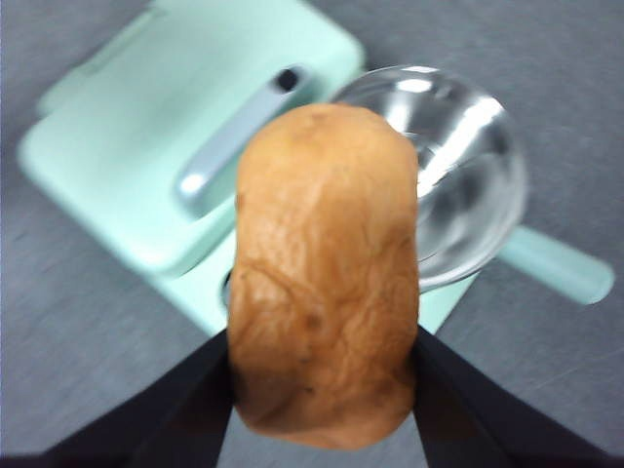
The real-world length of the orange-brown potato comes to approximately 83 mm.
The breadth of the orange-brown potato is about 45 mm.
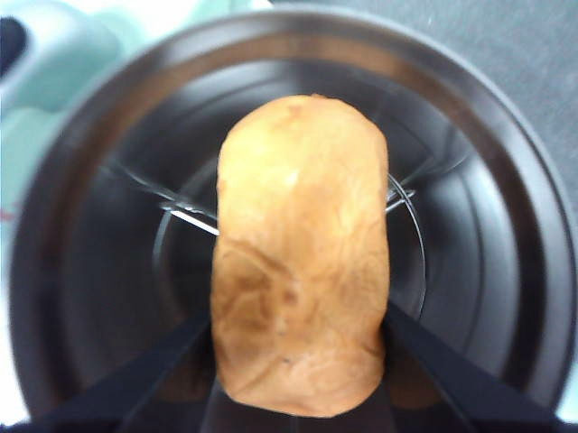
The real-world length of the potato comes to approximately 80 mm.
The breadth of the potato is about 45 mm.
